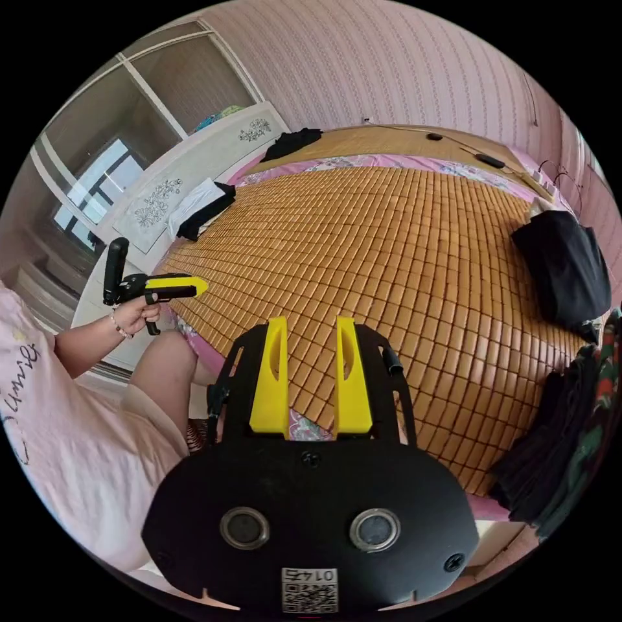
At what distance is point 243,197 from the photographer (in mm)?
887

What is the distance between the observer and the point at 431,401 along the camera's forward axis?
23.8 cm

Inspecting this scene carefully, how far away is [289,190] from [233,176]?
40.54 inches

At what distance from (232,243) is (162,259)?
859mm

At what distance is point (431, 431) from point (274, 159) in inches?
72.09

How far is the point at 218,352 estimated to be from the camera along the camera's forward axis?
0.43 metres

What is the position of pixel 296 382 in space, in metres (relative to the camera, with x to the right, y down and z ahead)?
(-0.030, 0.120, 0.332)

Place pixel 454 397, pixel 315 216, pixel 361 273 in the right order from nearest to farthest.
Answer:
1. pixel 454 397
2. pixel 361 273
3. pixel 315 216

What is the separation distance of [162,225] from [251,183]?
0.74 meters

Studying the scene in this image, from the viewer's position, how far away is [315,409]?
29.9 centimetres

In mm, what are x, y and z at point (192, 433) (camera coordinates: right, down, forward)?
(-347, 332, 396)

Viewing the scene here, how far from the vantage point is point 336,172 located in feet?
2.16

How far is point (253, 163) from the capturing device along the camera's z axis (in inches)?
49.47

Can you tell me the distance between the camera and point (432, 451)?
0.20m

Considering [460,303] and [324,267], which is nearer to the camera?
[460,303]

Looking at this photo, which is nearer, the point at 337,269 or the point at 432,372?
the point at 432,372

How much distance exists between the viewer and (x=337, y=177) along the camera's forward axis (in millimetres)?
634

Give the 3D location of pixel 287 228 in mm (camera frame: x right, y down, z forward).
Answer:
(-84, -304, 565)

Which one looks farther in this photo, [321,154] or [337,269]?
[321,154]

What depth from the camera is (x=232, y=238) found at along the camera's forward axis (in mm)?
676

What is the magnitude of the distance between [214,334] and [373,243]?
0.48 meters

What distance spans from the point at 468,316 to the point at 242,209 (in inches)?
39.23

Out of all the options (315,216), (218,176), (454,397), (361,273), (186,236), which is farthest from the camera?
(218,176)
